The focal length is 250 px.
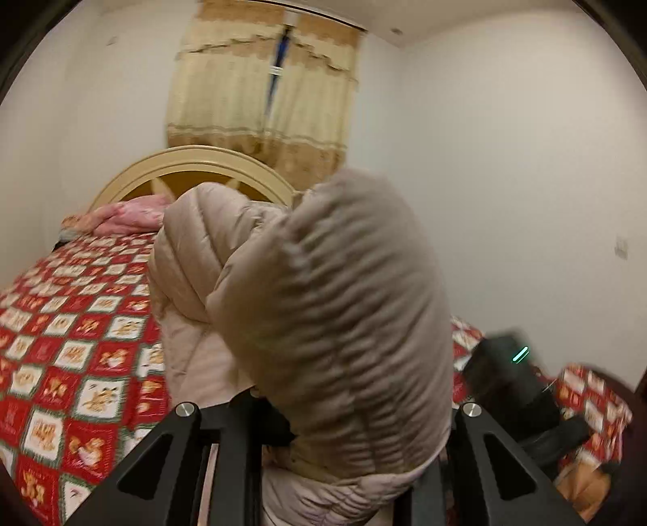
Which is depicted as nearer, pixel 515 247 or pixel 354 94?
pixel 515 247

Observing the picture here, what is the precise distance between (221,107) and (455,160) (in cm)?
167.3

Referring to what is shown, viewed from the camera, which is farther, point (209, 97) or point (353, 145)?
point (353, 145)

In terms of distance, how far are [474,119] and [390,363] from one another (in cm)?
184.2

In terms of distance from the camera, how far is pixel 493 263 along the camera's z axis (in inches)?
47.88

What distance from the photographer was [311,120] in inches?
64.59

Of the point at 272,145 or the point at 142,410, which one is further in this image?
the point at 272,145

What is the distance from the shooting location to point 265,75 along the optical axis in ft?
4.440

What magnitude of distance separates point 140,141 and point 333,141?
1.475 metres

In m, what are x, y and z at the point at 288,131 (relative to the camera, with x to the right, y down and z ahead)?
(-0.277, -1.128, 1.629)

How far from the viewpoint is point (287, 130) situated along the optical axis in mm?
1620

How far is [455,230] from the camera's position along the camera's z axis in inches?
57.41

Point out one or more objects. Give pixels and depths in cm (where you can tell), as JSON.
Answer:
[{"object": "pink pillow", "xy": [125, 217], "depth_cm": 98.7}, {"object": "cream headboard", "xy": [194, 162], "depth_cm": 140.0}, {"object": "bedspread", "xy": [69, 336]}, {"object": "beige quilted puffer jacket", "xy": [336, 291], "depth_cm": 5.1}]

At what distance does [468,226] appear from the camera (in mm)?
1366

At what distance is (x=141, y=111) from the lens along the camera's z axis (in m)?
1.097

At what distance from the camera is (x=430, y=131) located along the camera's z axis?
5.022 feet

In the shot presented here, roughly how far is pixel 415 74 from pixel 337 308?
250.0 centimetres

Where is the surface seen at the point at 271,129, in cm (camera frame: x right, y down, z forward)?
(-38.7, -109.4, 153.5)
